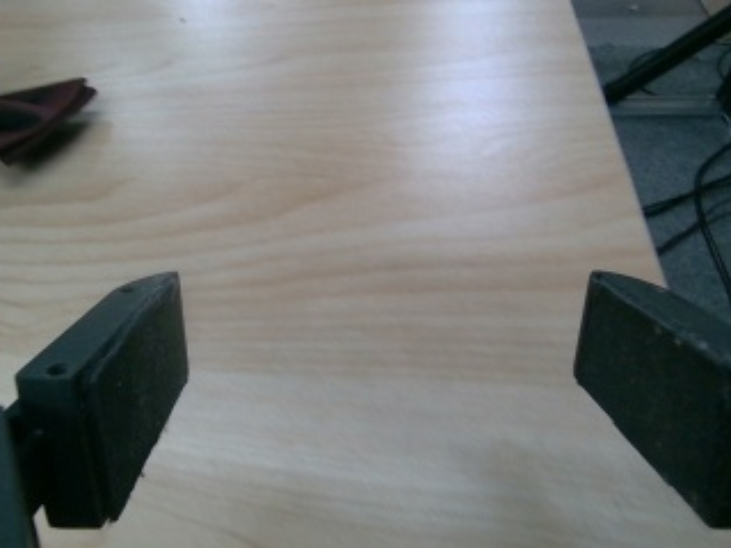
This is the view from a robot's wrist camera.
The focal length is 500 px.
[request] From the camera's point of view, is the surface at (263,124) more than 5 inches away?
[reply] Yes.
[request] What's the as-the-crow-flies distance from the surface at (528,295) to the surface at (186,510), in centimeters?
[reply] Roughly 11.7 centimeters.
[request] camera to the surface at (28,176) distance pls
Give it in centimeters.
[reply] Roughly 21.1 centimeters.
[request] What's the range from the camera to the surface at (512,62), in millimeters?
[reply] Roughly 238 millimeters.
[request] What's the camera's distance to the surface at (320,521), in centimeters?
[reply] Roughly 12.3 centimeters.
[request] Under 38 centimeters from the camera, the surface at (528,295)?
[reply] Yes.
